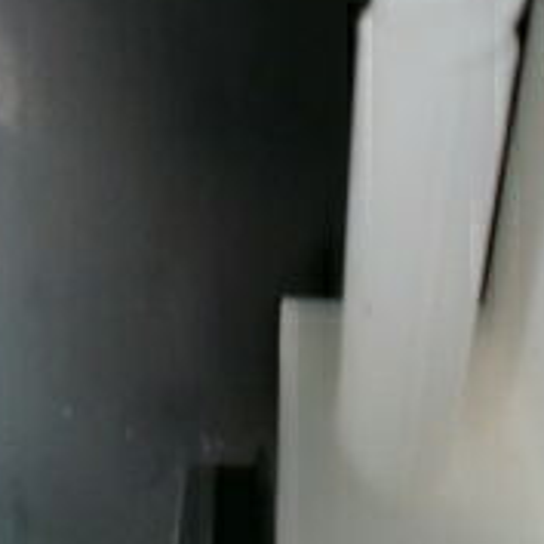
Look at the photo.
Question: What is the distance between the camera and point [256, 342]?
A. 8.6 centimetres B. 17.3 centimetres C. 2.2 centimetres D. 4.3 centimetres
Answer: A

Question: Let me check the distance from point [1, 342] to point [69, 533].
A. 3.1 centimetres B. 4.8 centimetres
Answer: A

Question: Say the depth of point [124, 93].
A. 7.2 centimetres B. 57.7 centimetres C. 28.9 centimetres D. 14.5 centimetres
Answer: A

Question: Point [330, 253] and point [69, 533]: which of them is farther from the lens?
A. point [330, 253] B. point [69, 533]
Answer: B

Question: Is point [195, 388] nearer the camera than point [296, 4], or is it the reverse?
A. point [296, 4] B. point [195, 388]
Answer: A

Question: How much distance separates the camera from point [1, 342]?
A. 4.3 centimetres B. 9.1 centimetres C. 2.1 centimetres D. 1.0 centimetres
Answer: B

Question: how far apart point [296, 4] and point [256, 342]
A. 3.5 centimetres B. 1.7 centimetres
Answer: A

